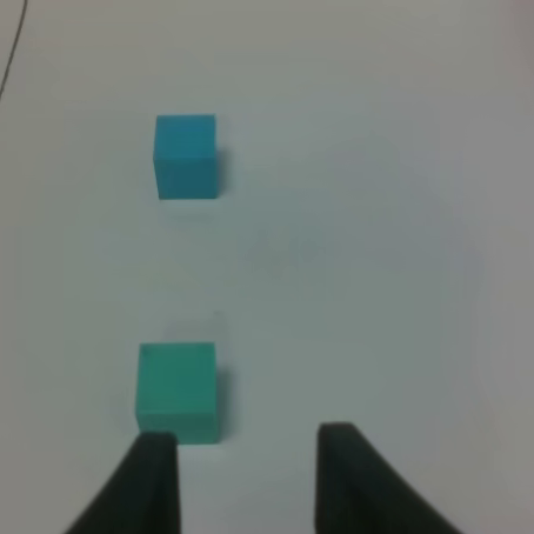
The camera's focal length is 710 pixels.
[request] Does the direction the gripper faces take it within 2 in of the teal-green cube @ column 177, row 392?
[reply] No
[request] Find: distance between gripper tips and the blue cube @ column 187, row 157. (Unit: inches)
[reply] The blue cube @ column 187, row 157 is 13.8 in away.
[request] The teal-green cube @ column 177, row 392 — how far ahead of the fingertips along the approach axis in inches?
[reply] 8.1 in in the pointing direction.
